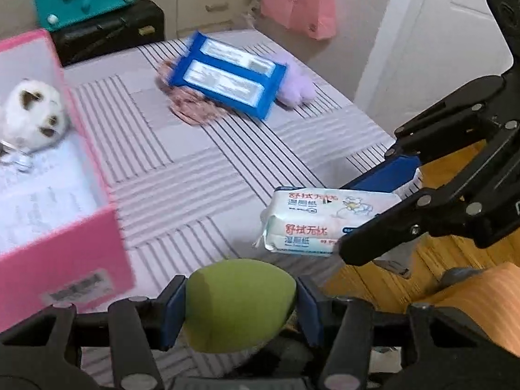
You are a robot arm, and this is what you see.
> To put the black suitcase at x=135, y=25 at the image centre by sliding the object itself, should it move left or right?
Right
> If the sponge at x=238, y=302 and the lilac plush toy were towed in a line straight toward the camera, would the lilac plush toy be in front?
No
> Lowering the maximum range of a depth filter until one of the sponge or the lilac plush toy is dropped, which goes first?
The lilac plush toy
